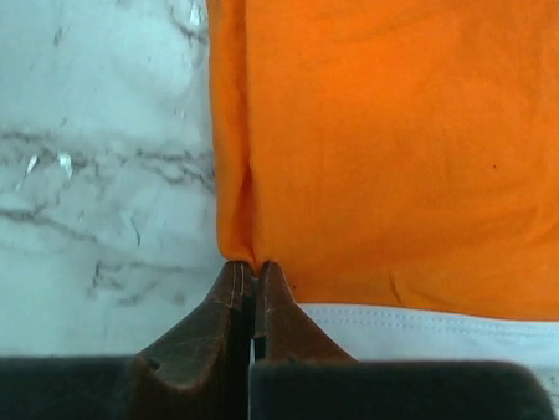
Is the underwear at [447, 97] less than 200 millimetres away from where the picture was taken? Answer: yes
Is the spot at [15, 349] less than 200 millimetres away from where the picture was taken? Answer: yes
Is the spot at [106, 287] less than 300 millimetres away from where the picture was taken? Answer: yes
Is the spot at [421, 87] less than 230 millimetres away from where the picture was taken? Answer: yes
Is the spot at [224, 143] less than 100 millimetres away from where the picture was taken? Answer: no
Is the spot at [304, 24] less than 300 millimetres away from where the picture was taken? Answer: yes
